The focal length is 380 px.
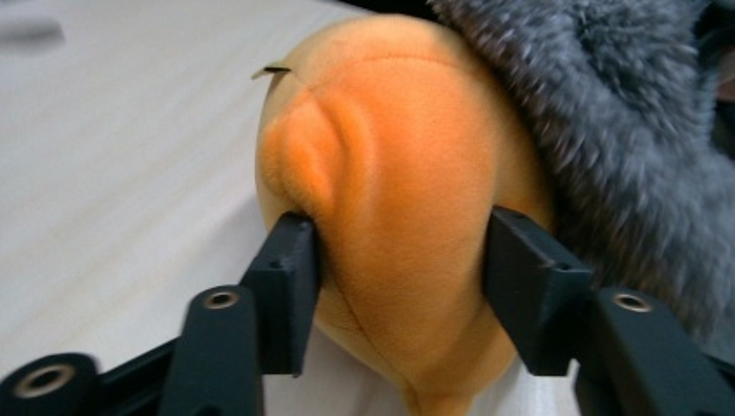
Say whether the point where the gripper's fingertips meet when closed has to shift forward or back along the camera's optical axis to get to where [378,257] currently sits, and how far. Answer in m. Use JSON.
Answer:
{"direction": "back", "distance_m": 0.028}

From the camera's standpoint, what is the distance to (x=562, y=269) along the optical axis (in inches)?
2.70

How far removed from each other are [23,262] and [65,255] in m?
0.016

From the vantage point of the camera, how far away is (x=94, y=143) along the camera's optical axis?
0.234m

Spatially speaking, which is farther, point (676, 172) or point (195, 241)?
point (195, 241)

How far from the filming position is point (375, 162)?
0.084m

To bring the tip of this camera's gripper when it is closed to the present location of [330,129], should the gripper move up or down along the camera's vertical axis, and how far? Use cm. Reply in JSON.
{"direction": "up", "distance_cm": 2.6}

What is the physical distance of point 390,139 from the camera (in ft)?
0.276

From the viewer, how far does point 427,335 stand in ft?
0.302

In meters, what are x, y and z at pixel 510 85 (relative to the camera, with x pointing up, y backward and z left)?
(0.030, -0.093, -0.035)

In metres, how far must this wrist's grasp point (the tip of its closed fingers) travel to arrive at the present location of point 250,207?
0.125

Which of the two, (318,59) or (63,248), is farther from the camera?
(63,248)

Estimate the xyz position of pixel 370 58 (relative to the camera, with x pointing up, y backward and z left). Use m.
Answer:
(0.037, -0.091, -0.001)

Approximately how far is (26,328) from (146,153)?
0.376 ft

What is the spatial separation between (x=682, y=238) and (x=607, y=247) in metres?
0.017

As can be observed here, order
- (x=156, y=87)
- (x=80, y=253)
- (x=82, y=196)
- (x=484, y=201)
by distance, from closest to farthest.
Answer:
(x=484, y=201) < (x=80, y=253) < (x=82, y=196) < (x=156, y=87)

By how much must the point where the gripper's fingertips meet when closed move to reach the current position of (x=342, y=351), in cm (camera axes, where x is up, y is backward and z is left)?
(-5.4, -5.0, 2.1)

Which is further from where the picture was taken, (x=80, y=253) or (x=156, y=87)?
(x=156, y=87)

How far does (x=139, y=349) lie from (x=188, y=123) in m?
0.158

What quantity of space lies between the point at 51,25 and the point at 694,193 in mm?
457

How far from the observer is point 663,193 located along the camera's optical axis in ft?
0.329

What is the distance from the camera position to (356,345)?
9.8 centimetres

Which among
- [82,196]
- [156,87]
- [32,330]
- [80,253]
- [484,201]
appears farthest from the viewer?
[156,87]

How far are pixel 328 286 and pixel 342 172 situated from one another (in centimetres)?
2.9

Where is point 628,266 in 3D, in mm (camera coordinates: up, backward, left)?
(-16, -106, -74)

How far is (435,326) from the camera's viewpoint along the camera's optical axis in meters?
0.092

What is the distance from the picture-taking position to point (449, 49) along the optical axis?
0.093m
